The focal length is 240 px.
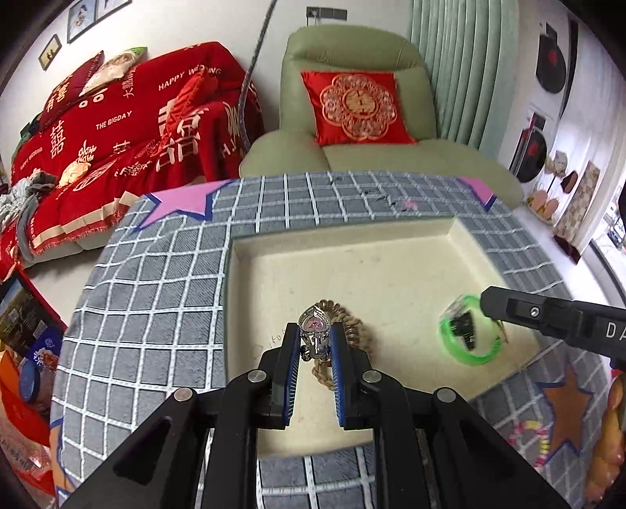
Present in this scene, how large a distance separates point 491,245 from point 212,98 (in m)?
1.107

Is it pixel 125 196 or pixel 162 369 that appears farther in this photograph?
pixel 125 196

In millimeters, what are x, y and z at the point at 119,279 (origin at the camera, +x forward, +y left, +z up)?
(239, 257, -15)

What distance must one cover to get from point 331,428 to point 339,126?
2.987 feet

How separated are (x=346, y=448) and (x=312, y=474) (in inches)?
1.31

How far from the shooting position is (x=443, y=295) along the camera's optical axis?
0.236 metres

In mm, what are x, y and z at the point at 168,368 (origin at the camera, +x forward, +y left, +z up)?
(178, 135, -92)

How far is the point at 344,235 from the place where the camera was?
27.2 centimetres

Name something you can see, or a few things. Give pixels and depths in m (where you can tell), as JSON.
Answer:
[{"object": "pastel bead bracelet", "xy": [528, 439]}, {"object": "cream tray", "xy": [352, 255], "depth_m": 0.271}, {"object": "green bangle", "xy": [474, 360]}, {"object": "silver heart-shaped watch", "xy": [313, 323], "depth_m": 0.127}, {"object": "green armchair", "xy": [373, 158], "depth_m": 0.723}, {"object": "brown beaded bracelet", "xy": [354, 333]}]

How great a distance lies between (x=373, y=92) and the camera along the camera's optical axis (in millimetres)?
768

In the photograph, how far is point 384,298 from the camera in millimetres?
233

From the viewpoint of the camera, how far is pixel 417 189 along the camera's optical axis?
388 mm

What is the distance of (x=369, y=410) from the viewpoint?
2.48 inches

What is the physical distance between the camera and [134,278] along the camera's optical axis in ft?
0.796

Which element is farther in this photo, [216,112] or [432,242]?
[216,112]

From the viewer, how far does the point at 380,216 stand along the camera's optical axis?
1.067ft

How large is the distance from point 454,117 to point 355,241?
1141 millimetres

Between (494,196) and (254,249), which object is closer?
(254,249)
